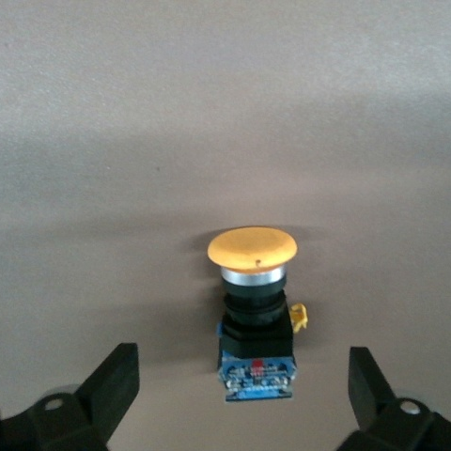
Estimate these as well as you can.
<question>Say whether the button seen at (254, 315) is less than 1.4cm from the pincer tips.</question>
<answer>no</answer>
